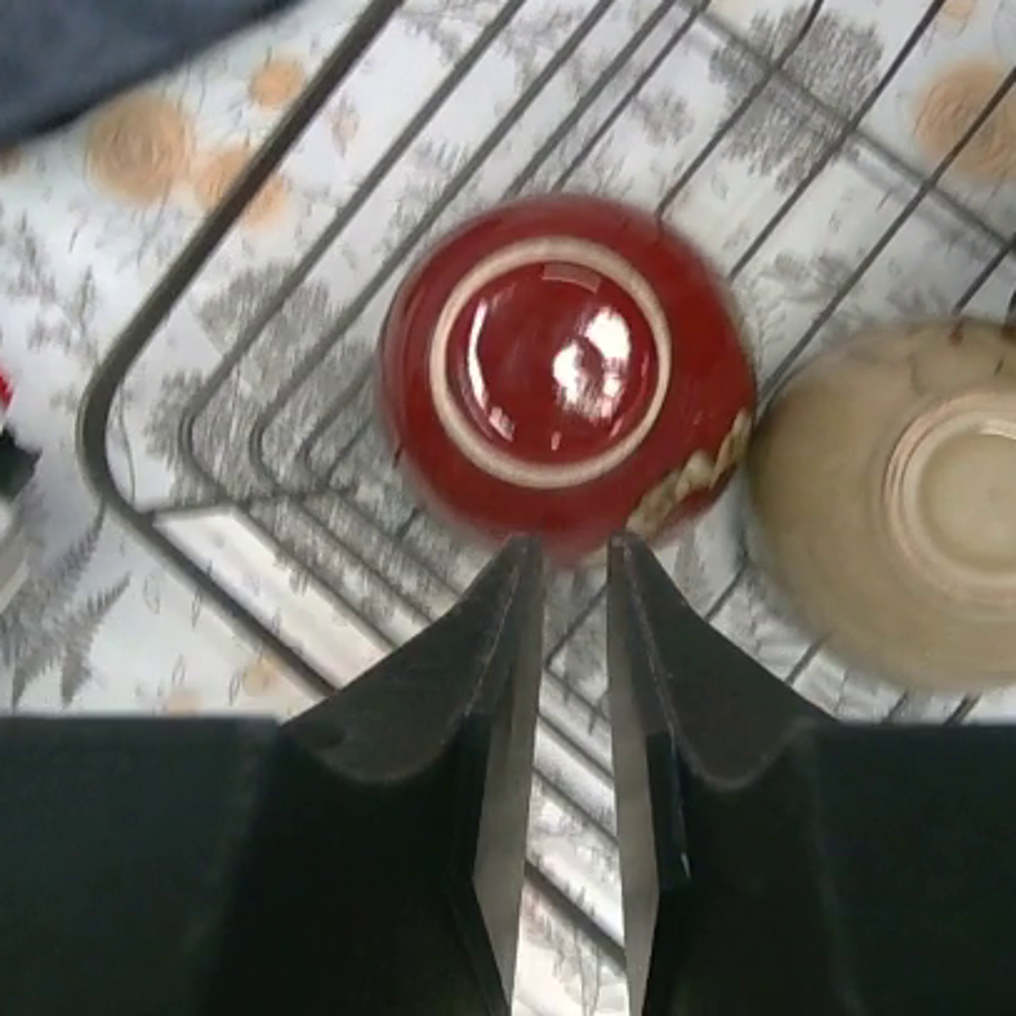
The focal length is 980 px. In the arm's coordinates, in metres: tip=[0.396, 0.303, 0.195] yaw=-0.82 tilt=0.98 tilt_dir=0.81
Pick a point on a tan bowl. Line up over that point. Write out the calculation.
Tan bowl: at (949, 480)
Spot straight below the gripper: (624, 540)
Gap right in the picture ≈ 0.082 m
Gap up in the picture ≈ 0.016 m
Picture right, in the arm's axes = (cos(yaw), sin(yaw)) = (cos(-0.82), sin(-0.82)) = (0.682, -0.731)
Picture up, in the arm's axes = (-sin(yaw), cos(yaw)) = (0.731, 0.682)
Move = gap right * picture right + gap up * picture up = 0.082 * (0.682, -0.731) + 0.016 * (0.731, 0.682) = (0.068, -0.049) m
Target = tip + move = (0.396, 0.303) + (0.068, -0.049) = (0.464, 0.254) m
Length of the move = sqrt(0.068^2 + (-0.049)^2) = 0.084 m
Lined up before moving (within 0.02 m)? 0.084 >= 0.02, so no
